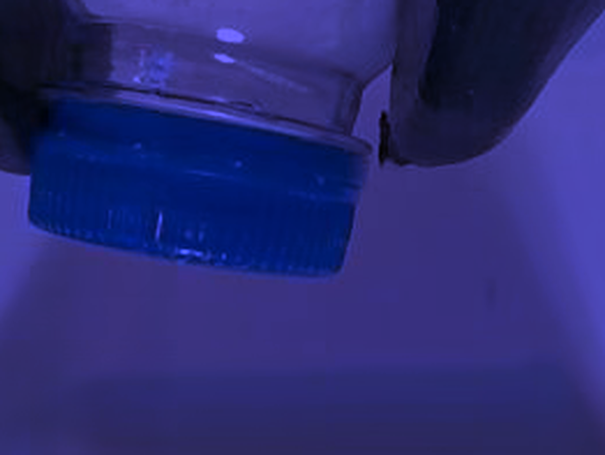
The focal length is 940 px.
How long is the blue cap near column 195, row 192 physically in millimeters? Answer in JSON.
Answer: {"estimate_mm": 31}
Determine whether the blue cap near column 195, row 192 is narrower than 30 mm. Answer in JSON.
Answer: {"estimate": true}
